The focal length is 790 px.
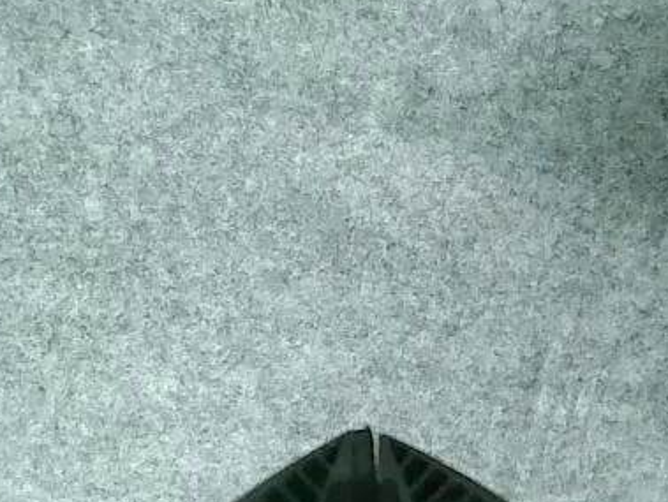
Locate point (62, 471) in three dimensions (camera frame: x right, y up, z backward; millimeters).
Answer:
(-86, -70, -260)

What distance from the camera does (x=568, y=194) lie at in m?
0.22

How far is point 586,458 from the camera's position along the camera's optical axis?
23.1 cm

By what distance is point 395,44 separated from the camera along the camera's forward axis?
0.745 ft

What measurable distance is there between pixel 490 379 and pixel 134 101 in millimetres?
131

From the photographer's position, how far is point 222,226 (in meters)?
0.24

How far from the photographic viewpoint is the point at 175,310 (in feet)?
0.81

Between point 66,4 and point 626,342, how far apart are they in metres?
0.19

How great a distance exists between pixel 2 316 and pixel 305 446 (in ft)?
0.33

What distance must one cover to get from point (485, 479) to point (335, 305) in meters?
0.07

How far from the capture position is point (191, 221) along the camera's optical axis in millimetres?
242

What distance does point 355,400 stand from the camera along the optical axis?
240 millimetres

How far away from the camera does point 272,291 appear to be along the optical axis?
0.24 m

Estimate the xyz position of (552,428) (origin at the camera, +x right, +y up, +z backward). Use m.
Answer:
(0.066, -0.054, -0.231)

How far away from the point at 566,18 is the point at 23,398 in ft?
0.65

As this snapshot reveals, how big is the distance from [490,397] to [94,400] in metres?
0.12

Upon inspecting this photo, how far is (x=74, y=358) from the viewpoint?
254mm

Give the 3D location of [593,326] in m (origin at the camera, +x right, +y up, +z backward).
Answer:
(0.076, -0.022, -0.226)

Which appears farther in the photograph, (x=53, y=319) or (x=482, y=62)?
(x=53, y=319)
